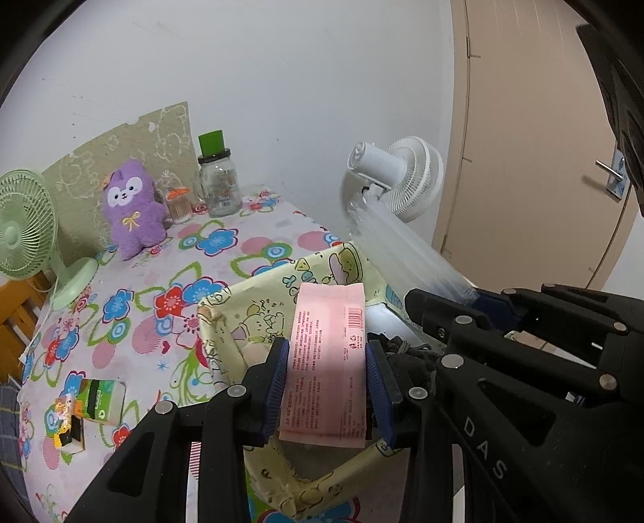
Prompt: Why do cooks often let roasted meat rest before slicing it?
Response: Resting helps the meat hold on to its juices when it is cut.

Prompt: Of the spot at pixel (252,311) and the spot at pixel (489,205), which is a longer way from the camera? Return JSON.
Response: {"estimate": "spot at pixel (489,205)"}

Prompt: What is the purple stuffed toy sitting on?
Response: It is sitting on a table covered with a flowery cloth.

Prompt: Please identify which of the spot at pixel (411,192) and the flat pink packet at (328,362) is nearest the camera. Return JSON.
Response: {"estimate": "flat pink packet at (328,362)"}

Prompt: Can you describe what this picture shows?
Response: A black gripper holds a pink packet over a yellow patterned fabric bin, beside a table with a flowery cloth, a purple stuffed toy, a glass jar with a green top and a green fan, with a white fan and a closed door behind.

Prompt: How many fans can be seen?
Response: Two fans

Prompt: Camera-wise, the spot at pixel (496,117) or the spot at pixel (434,230), which is closer? Return JSON.
Response: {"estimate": "spot at pixel (496,117)"}

